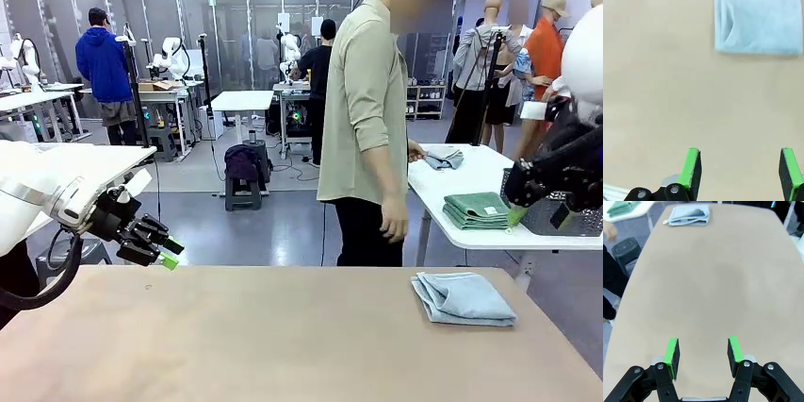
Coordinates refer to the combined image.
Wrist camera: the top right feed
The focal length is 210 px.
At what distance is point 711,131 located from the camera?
47.1 cm

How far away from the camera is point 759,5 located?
39.1 centimetres

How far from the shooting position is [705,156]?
48.2cm

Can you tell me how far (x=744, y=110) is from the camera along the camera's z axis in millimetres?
447

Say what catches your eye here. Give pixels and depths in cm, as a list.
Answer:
- towel [758,14]: 39.2 cm

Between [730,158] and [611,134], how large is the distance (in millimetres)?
326

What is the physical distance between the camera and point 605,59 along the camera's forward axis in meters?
0.524

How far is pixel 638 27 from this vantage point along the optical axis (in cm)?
49.0

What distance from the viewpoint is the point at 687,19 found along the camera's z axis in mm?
458

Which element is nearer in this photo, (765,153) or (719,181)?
(765,153)

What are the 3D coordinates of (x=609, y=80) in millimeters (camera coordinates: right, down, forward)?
(-251, -52, 527)

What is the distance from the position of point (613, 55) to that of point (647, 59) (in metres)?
0.107

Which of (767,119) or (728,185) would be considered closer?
(767,119)

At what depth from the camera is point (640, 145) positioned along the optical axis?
523mm

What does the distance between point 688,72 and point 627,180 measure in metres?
0.351

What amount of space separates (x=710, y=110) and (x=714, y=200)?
23.1 cm

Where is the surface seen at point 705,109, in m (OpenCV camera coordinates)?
(0.004, 0.020, 0.469)
